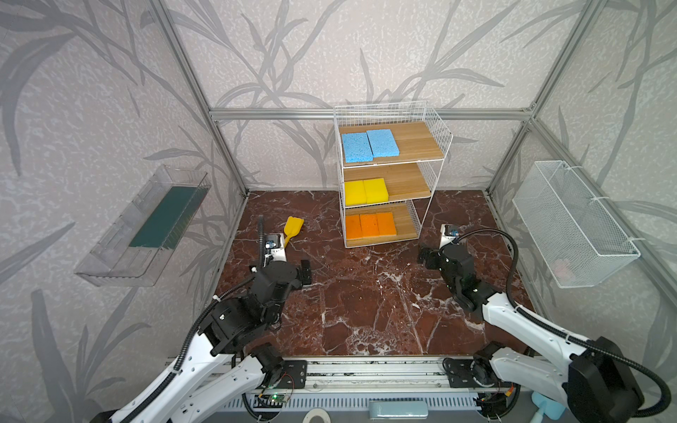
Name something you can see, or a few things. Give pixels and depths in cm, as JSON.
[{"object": "beige orange scrub sponge", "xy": [357, 225], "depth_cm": 106.8}, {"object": "white wire wooden shelf", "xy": [391, 155], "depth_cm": 74.4}]
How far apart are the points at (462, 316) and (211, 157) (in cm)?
109.3
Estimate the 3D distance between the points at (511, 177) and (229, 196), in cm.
125.3
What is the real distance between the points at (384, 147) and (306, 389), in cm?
72.4
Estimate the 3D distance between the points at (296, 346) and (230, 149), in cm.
80.9
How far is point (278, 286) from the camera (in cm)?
47.3
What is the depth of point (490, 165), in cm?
119.5
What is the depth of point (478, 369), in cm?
66.9
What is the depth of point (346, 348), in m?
0.80
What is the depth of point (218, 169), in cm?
107.1
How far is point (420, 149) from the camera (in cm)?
76.7
